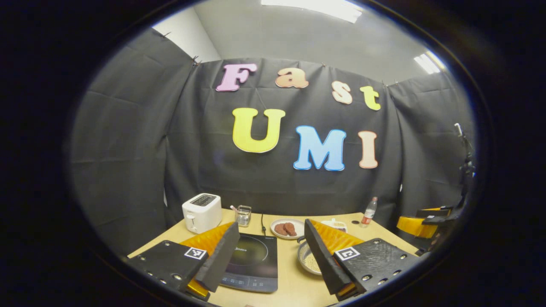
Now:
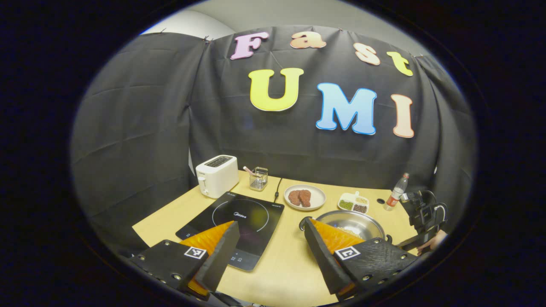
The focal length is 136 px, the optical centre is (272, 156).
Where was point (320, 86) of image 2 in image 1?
[298, 129]
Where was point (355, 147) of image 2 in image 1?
[327, 182]
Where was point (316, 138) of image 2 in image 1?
[293, 177]
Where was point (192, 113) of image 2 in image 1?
[169, 145]
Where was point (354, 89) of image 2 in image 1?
[327, 130]
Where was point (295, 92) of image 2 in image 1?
[276, 135]
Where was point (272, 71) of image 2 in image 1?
[256, 111]
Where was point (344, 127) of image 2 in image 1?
[318, 166]
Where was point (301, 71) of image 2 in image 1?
[283, 113]
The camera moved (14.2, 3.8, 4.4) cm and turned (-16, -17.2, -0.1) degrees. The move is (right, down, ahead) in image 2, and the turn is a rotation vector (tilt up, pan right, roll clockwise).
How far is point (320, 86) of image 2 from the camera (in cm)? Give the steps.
Same point in image 1: (298, 129)
Lens distortion: too large to triangulate
Depth by eye ≈ 69.4 cm
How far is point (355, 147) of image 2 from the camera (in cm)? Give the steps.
Same point in image 1: (327, 182)
Lens distortion: too large to triangulate
Depth by eye ≈ 76.1 cm
